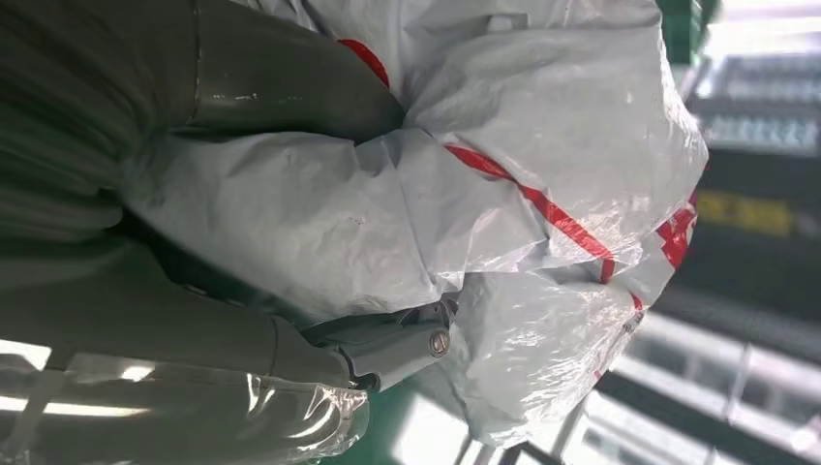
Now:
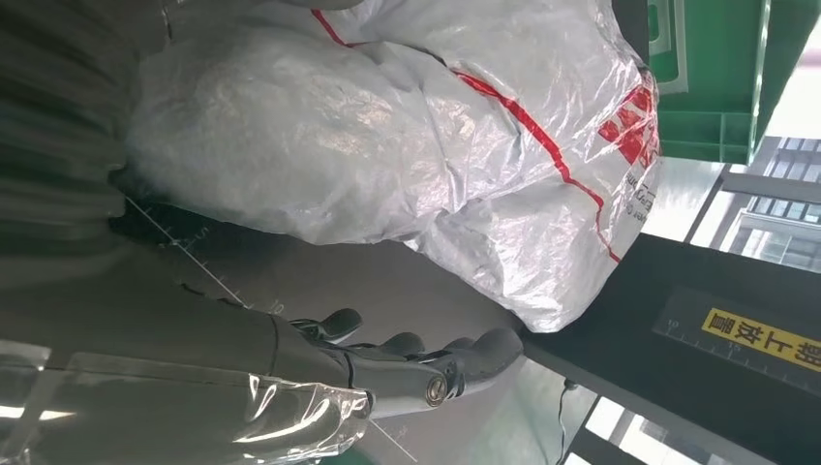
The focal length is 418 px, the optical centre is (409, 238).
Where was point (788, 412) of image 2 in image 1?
[710, 254]
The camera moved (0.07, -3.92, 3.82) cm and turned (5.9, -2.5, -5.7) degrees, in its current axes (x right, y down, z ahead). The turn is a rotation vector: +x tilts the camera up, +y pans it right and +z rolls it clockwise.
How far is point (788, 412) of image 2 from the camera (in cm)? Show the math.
Match in image 1: (710, 254)
Lens distortion: small
Corrected for the turn = (710, 254) rotated by (-5.9, 2.5, 5.7) degrees = (737, 331)
Shift in y = 331 - 412 = -81 px
Pixels from centre = 331 - 238 = 93 px
Depth = (focal length × move down - pixels from centre × move ahead) / shift = (418 × (-3.92) - 93 × 3.82) / (-81) = (-1638.56 - 355.26) / (-81) = -1993.82 / (-81) = 24.6 cm
